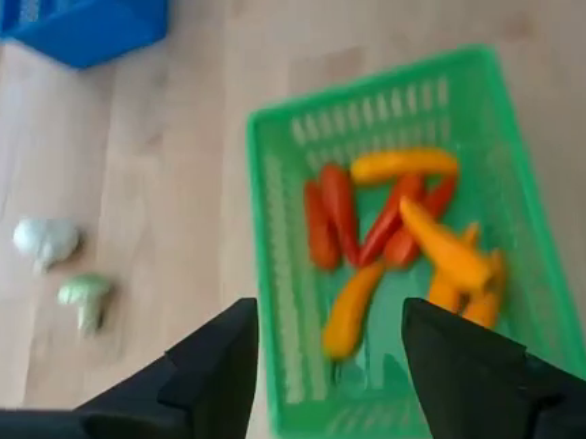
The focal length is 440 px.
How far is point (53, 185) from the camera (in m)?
0.33
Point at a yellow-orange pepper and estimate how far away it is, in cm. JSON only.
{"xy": [384, 165], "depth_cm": 22.8}
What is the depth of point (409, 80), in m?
0.20
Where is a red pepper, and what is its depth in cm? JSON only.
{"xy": [337, 190], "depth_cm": 23.4}
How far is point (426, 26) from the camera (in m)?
0.26
